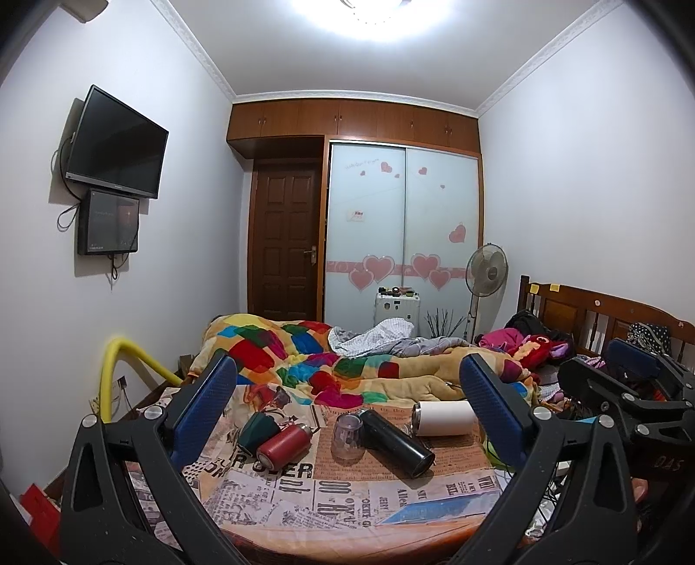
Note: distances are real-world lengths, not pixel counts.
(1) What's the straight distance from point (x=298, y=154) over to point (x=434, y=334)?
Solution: Around 2.41 m, point to point.
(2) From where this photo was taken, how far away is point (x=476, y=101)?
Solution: That's 2.00 m.
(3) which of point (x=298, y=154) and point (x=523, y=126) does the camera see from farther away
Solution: My answer is point (x=298, y=154).
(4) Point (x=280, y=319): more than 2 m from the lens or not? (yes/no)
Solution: Yes
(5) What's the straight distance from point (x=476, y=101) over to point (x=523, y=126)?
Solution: They're about 0.77 m apart.
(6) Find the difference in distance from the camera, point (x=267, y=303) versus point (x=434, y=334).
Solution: Around 0.65 m, I think.
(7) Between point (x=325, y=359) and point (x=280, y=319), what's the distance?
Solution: It comes to 2.14 m.
